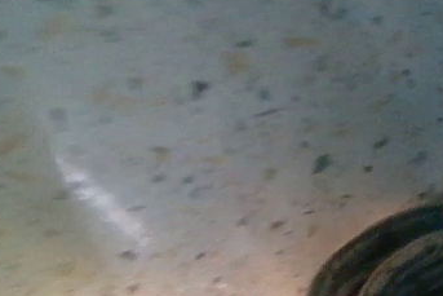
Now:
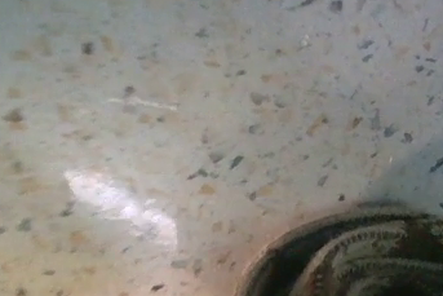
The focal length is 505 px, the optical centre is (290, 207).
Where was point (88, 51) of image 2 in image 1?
[200, 257]
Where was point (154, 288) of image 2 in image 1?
out of view
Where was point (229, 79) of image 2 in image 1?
[286, 278]
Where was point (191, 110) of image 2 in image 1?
[253, 293]
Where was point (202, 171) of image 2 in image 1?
out of view
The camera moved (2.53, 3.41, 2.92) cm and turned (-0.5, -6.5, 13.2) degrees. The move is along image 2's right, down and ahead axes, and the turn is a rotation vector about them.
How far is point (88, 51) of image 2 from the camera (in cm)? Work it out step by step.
Same point in image 1: (200, 257)
Lens distortion: small
Without the rotation = (200, 257) rotated by (0.5, 6.5, -13.2) degrees = (271, 264)
Disparity in y = 264 - 51 = 213 px
Pixels from centre = 264 - 207 = 57 px
Depth = (focal length × move down - pixels from centre × move ahead) / disparity = (505 × 3.41 - 57 × 2.92) / 213 = (1722.05 - 166.44) / 213 = 1555.61 / 213 = 7.3 cm
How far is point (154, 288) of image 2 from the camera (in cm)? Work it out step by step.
Same point in image 1: out of view, so can't triangulate
Depth by eye ≈ 10.3 cm
